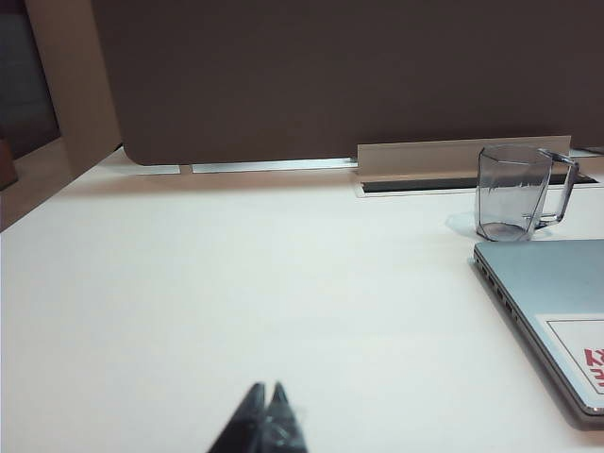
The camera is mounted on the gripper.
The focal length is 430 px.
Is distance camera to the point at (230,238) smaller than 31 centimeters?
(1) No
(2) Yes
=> (1) No
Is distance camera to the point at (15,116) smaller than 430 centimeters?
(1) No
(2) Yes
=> (2) Yes
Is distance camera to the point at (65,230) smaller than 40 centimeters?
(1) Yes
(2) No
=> (2) No
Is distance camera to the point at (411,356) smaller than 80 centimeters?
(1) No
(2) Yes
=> (2) Yes
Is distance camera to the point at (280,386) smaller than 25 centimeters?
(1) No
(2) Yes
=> (1) No
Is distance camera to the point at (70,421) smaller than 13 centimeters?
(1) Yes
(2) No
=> (2) No
